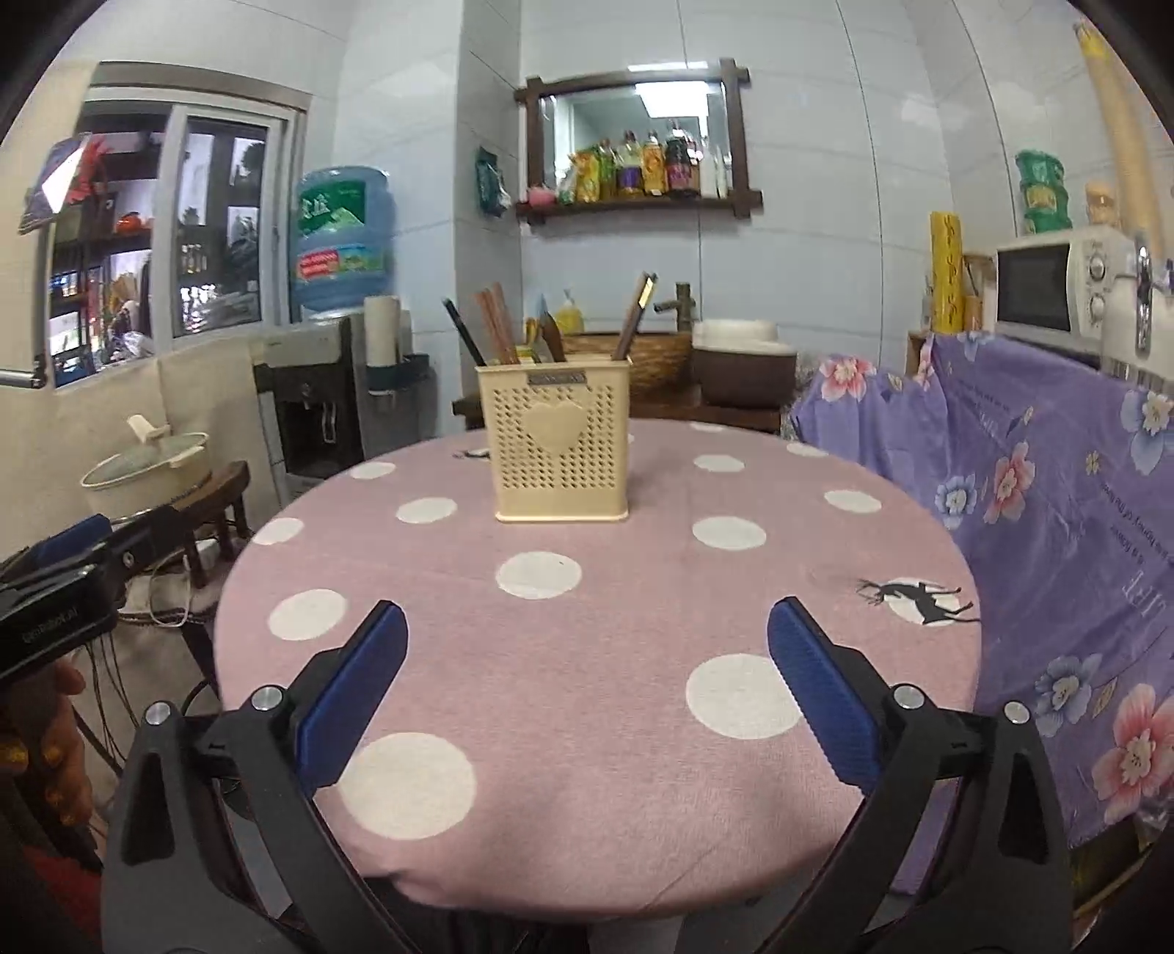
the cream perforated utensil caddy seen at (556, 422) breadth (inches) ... 5.1
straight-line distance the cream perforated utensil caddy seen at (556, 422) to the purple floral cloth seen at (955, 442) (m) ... 0.969
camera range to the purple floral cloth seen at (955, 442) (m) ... 0.794
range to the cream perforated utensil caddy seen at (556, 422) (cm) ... 41.1
